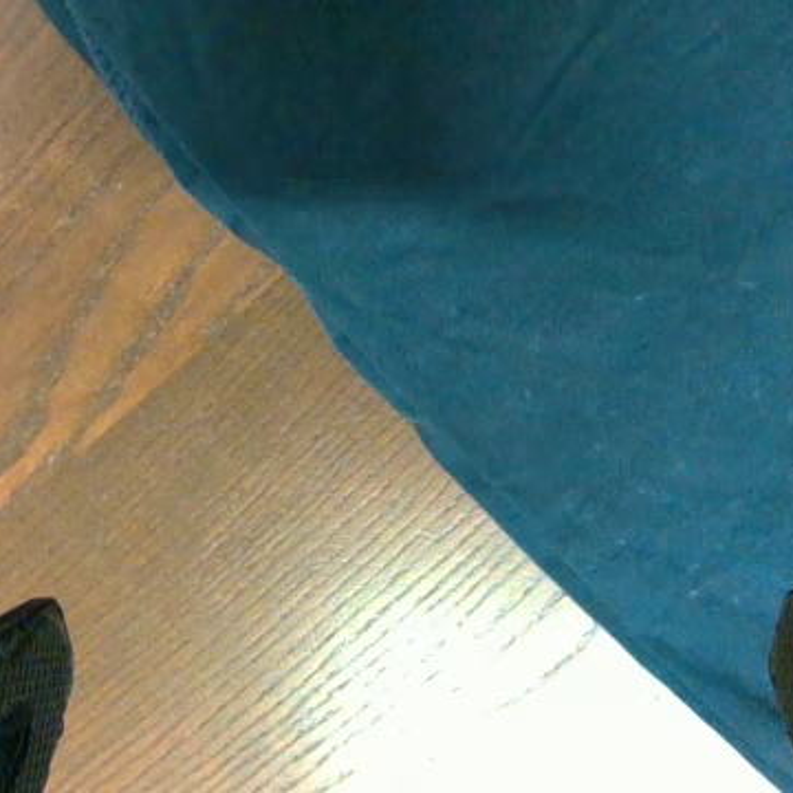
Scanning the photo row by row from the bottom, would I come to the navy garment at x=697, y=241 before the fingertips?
No.

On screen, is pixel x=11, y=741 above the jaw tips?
No.

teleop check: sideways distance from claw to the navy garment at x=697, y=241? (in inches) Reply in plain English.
Should be 3.4 inches to the right.

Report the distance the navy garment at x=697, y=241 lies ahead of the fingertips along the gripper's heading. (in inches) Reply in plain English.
5.9 inches ahead.

